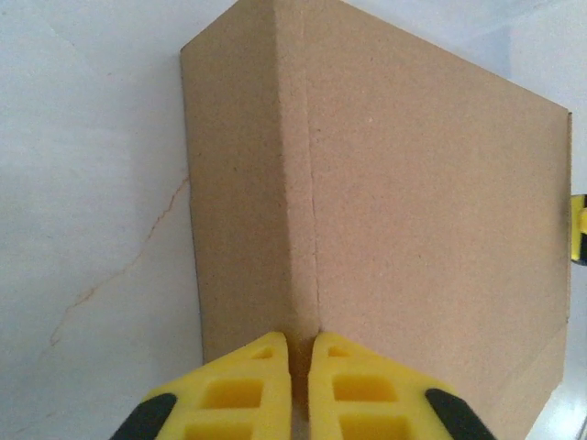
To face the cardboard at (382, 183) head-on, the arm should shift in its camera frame up.
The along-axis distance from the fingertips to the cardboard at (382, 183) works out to 4 cm.
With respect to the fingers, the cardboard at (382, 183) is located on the right.
